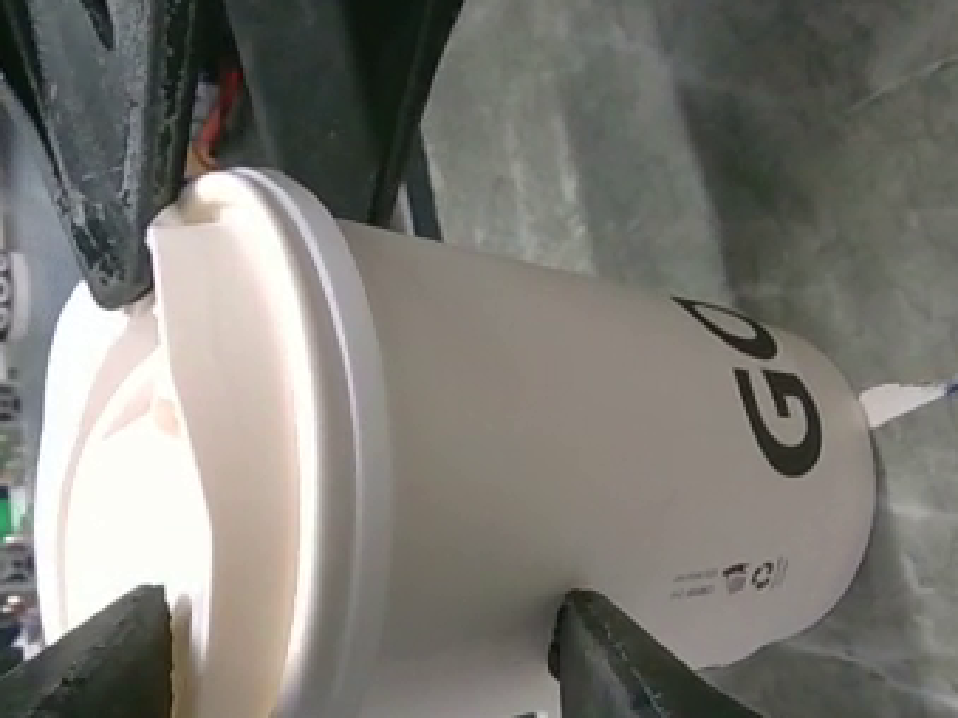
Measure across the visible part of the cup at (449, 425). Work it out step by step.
Real size ≈ 12.5 cm
Edge pixels: (37, 550), (773, 328)
Size in pixels = √((773 - 37)² + (550 - 328)²) = 769 px
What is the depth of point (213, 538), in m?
0.120
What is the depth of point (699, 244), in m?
0.222
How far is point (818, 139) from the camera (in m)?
0.196
